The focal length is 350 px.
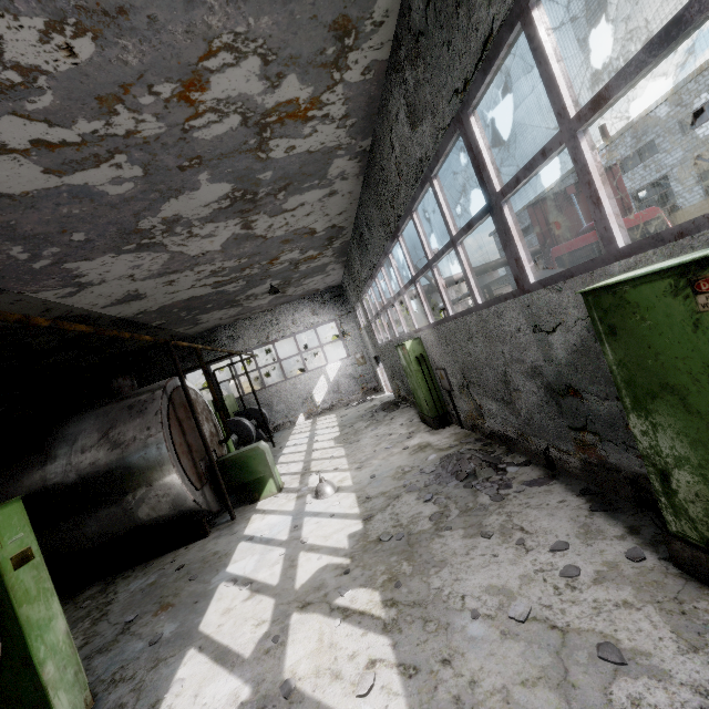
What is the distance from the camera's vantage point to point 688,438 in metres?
2.49

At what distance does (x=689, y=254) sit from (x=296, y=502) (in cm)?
769

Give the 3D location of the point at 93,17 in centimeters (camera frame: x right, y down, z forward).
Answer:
(-273, -353, 371)

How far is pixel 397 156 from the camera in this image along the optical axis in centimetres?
675

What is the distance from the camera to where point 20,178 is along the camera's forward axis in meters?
5.38

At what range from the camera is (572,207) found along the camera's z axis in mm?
13500

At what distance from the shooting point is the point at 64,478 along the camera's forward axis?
24.1 ft

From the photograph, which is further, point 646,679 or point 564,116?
point 564,116

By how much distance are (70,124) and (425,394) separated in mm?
8482

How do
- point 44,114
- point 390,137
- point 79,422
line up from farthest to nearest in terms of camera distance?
point 79,422, point 390,137, point 44,114

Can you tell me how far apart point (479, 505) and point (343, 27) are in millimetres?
6927

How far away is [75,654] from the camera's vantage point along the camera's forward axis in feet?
13.0

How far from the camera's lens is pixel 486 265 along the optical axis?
23.2m

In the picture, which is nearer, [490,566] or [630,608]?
[630,608]

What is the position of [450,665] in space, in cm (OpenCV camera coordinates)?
(78, 253, 289)

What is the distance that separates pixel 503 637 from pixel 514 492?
7.83 ft

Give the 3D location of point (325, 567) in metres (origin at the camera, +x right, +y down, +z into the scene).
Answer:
(-0.41, 2.97, 4.95)

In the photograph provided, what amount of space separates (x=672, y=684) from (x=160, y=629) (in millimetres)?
5703

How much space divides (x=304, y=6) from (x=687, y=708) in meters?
7.28

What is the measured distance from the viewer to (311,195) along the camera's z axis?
9.22 meters

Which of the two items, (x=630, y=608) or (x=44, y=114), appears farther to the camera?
(x=44, y=114)

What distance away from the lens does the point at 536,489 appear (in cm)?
495

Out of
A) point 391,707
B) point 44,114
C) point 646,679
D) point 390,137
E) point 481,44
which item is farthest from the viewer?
point 390,137
